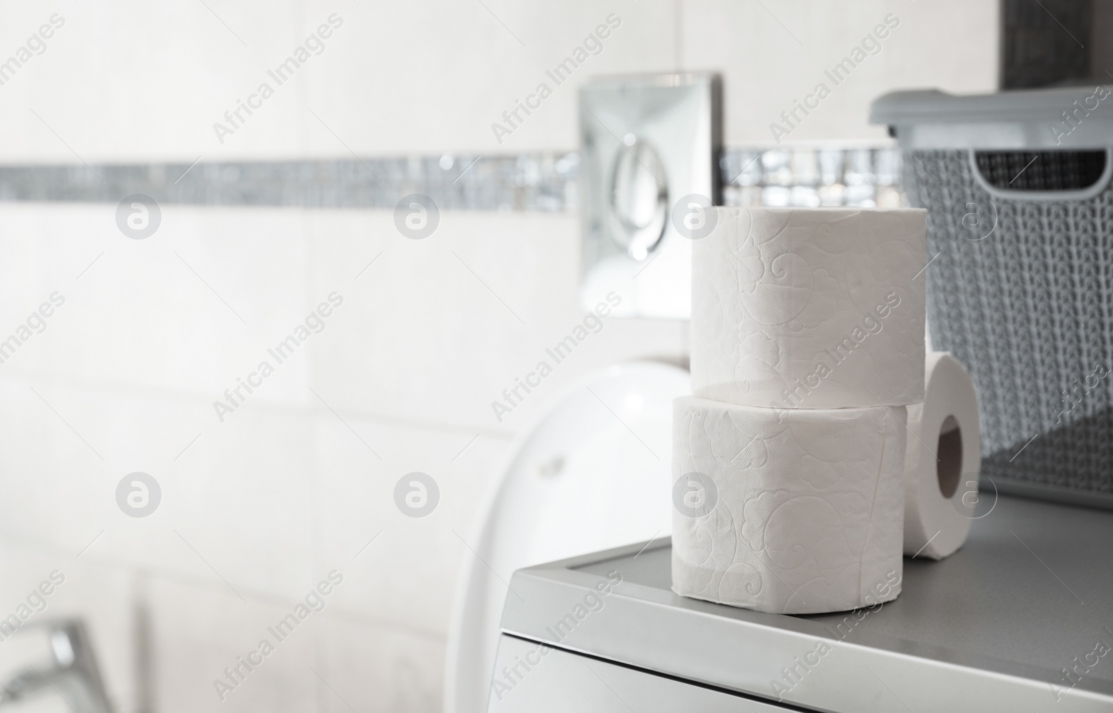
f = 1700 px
### Hey, how wide's the white tissue paper seen at x=810, y=308 (cm)?
11.0

### Hey, how wide's the toilet paper roll seen at x=788, y=505 (cm)?
11.0

### Guess how far the toilet paper roll seen at x=788, y=505 is from the lens. In cm, please.
80.5

### Camera distance of the white tissue paper seen at x=810, y=308 (cm)?
80.6

